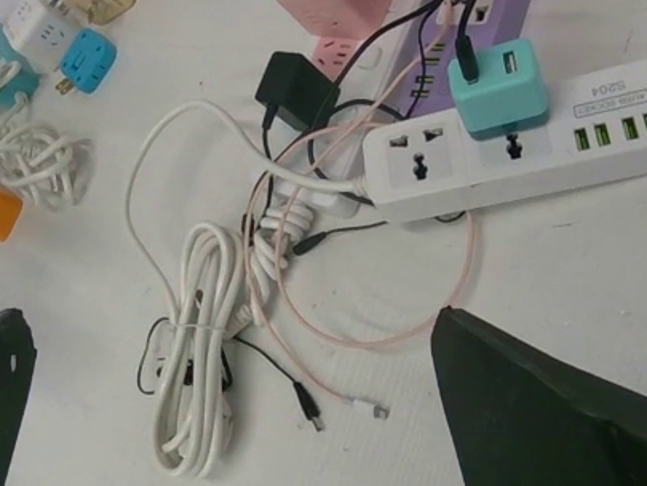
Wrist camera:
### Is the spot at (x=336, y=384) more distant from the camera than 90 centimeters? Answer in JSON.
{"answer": false}

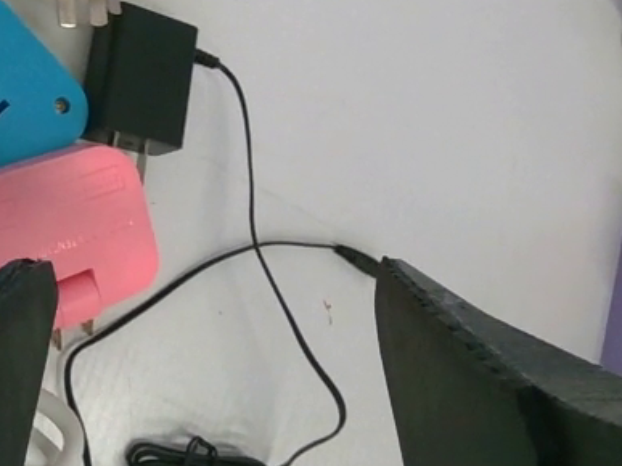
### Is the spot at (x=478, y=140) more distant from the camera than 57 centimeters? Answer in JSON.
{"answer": false}

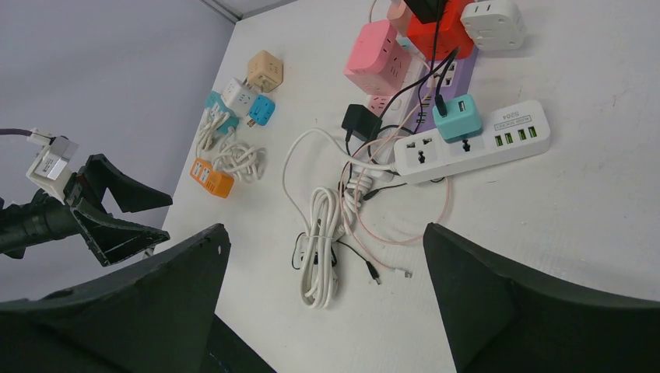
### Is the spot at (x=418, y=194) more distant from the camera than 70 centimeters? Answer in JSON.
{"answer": false}

